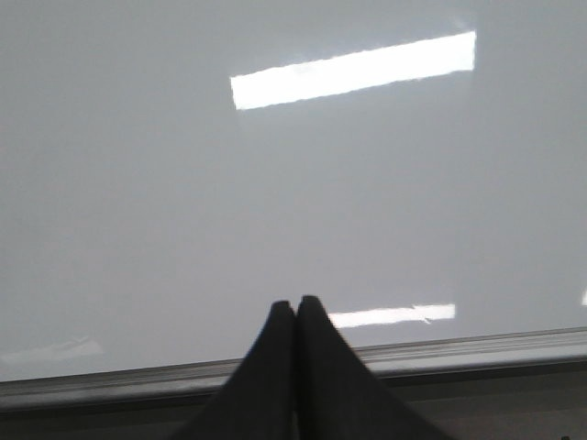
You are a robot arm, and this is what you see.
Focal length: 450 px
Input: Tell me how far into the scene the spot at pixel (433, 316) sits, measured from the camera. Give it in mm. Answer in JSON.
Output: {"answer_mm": 314}
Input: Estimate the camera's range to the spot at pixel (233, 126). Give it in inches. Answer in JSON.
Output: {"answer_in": 15}
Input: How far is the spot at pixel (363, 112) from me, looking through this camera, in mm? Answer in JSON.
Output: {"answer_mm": 353}
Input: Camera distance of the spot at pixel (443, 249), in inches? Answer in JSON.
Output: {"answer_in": 13}
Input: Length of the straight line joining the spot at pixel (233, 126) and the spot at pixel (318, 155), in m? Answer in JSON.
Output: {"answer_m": 0.08}
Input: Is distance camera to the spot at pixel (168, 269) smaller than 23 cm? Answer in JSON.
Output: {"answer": false}
